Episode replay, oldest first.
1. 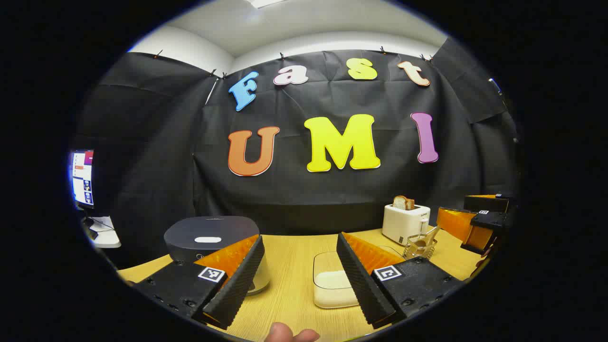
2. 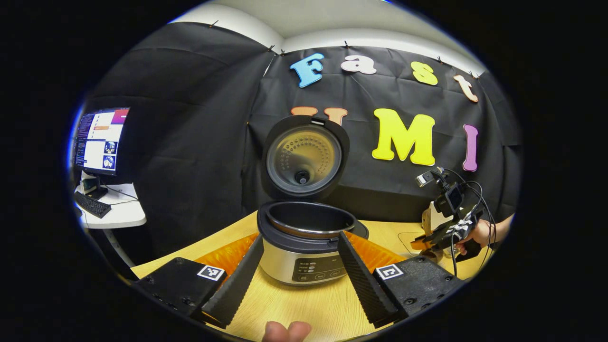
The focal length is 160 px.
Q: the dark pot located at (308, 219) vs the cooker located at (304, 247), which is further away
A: The farther one is the dark pot.
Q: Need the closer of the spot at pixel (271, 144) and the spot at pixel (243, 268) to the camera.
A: It's the spot at pixel (243, 268).
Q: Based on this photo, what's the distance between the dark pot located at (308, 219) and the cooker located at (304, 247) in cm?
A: Somewhere around 18.9 cm.
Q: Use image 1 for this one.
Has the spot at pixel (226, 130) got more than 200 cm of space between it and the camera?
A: no
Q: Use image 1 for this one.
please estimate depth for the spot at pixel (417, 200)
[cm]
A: About 57.6 cm from the camera.
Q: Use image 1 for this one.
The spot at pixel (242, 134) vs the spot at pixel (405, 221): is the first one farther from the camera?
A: yes
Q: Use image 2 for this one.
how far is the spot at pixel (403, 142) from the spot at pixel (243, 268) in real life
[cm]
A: Around 78.0 cm, point to point.
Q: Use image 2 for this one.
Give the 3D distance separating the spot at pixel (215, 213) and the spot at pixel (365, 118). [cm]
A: Approximately 100.4 cm.
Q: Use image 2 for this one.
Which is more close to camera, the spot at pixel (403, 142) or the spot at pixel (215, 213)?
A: Should be the spot at pixel (403, 142).
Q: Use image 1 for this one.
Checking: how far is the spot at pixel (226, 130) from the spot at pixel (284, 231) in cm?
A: Around 72.9 cm, point to point.
